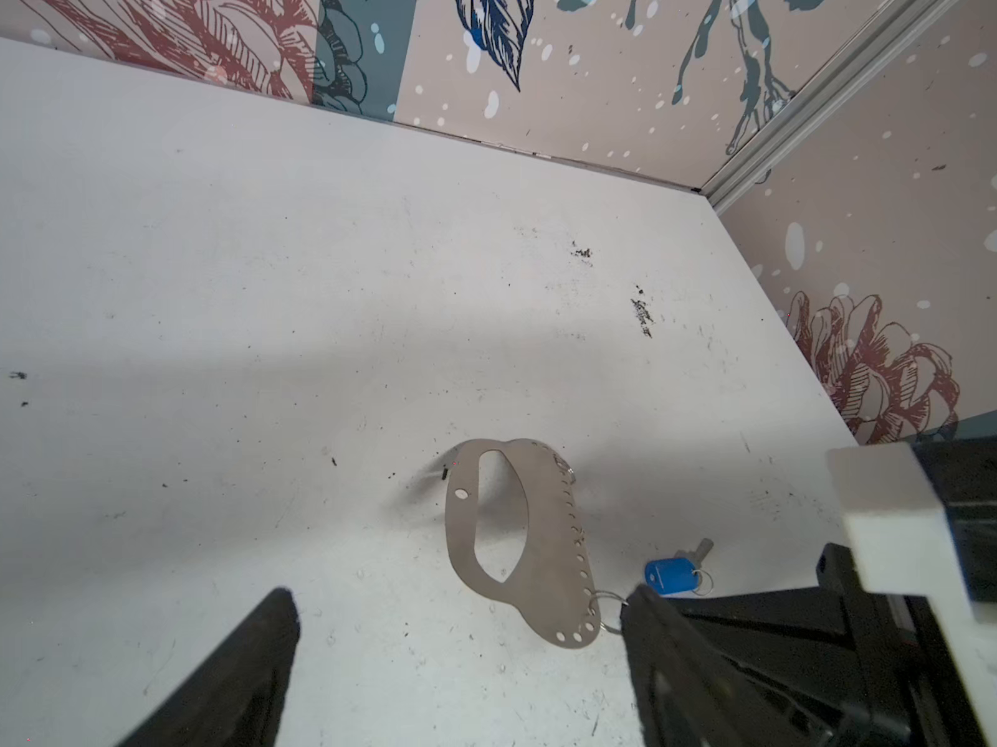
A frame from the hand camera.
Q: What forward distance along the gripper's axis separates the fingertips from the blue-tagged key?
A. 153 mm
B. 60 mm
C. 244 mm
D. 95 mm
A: A
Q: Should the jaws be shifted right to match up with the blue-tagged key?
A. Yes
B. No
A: A
